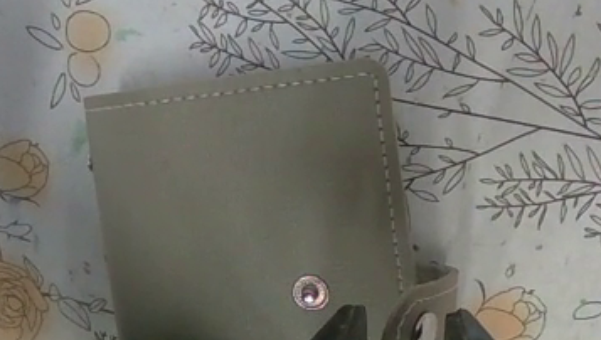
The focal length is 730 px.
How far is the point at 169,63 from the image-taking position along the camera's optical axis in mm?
199

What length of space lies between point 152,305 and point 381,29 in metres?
0.089

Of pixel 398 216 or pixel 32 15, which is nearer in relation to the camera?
pixel 398 216

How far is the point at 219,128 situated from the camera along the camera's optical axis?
176 millimetres

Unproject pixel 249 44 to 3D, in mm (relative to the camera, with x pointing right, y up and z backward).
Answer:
(-12, 31, -192)

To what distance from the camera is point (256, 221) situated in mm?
175

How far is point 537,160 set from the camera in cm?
17.3

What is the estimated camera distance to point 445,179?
0.591 feet

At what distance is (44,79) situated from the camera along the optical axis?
210 mm

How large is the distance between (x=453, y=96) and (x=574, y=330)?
0.066 meters

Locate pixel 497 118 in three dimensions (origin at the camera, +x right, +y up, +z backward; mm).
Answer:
(48, 13, -175)

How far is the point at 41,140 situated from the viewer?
0.695 ft

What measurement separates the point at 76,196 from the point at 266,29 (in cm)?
7.1

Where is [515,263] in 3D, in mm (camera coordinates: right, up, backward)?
(54, -23, -177)

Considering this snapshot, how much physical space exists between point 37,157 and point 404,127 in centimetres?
10.2

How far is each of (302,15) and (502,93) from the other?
0.175 ft

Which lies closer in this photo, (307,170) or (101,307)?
(307,170)

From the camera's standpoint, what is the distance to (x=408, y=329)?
6.66 inches

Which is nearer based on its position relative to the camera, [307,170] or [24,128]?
[307,170]

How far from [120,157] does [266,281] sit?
0.047m

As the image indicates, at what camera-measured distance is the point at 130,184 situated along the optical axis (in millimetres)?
185
